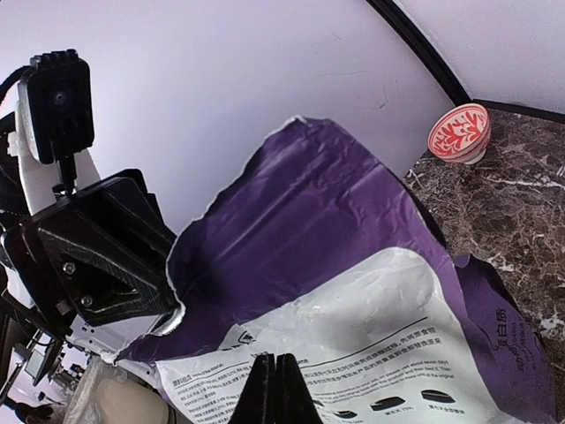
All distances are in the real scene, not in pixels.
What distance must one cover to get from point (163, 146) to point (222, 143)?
115mm

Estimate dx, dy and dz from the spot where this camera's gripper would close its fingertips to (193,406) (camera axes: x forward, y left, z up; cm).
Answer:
(9.8, 6.2, -9.5)

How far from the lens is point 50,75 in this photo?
10.5 cm

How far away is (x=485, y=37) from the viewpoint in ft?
1.090

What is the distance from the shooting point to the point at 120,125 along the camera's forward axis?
1.688 feet

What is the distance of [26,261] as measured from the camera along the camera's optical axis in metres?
0.125

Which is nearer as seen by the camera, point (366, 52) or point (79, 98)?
point (79, 98)

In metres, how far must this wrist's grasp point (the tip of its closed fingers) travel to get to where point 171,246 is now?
0.068

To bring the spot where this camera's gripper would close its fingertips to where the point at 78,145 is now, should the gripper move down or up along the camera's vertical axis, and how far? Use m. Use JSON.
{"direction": "up", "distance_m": 0.087}

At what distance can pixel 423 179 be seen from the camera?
0.494 metres

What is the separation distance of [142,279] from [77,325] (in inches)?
16.61

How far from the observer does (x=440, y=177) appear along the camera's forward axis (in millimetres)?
461

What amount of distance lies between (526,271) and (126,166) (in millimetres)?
660

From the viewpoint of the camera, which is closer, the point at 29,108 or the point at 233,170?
the point at 29,108

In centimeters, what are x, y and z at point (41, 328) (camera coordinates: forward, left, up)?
(35.7, 37.0, -18.3)

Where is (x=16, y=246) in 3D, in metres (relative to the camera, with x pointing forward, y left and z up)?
(0.121, 0.139, -0.018)

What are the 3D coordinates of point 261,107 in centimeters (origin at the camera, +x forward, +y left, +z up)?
(53.3, 2.3, 19.3)

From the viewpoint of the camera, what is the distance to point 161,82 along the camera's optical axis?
0.495 m

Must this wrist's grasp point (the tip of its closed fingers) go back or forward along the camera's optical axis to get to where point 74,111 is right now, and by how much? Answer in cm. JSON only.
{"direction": "forward", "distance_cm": 3.1}

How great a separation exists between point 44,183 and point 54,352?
98.5cm

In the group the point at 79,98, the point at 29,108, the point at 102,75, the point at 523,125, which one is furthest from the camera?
the point at 102,75

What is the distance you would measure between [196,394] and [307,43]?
0.551 metres

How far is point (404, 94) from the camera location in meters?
0.544

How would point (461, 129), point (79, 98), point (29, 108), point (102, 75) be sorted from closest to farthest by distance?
1. point (29, 108)
2. point (79, 98)
3. point (461, 129)
4. point (102, 75)

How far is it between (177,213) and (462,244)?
0.510 m

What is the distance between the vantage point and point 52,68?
10.4 cm

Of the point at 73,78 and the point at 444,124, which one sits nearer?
the point at 73,78
